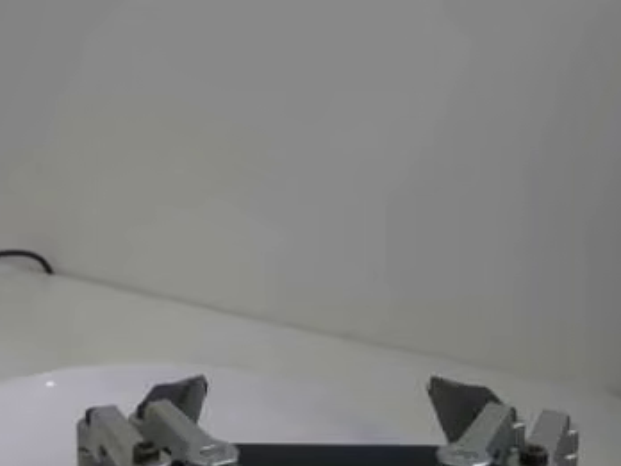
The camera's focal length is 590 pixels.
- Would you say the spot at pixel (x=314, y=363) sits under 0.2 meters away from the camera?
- No.
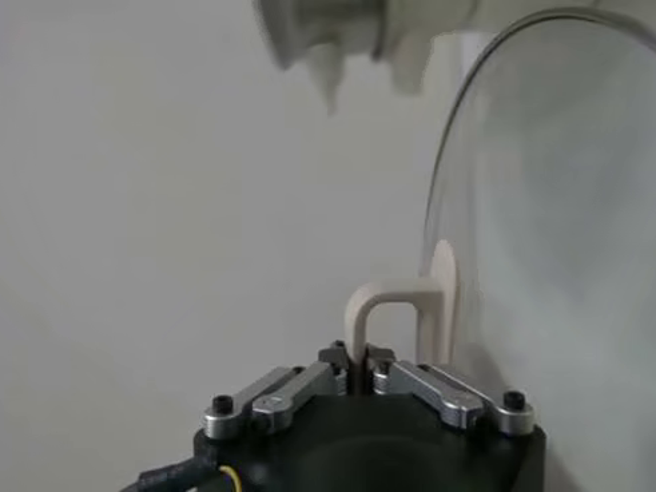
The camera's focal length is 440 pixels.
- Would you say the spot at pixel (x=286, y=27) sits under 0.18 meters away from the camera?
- No.
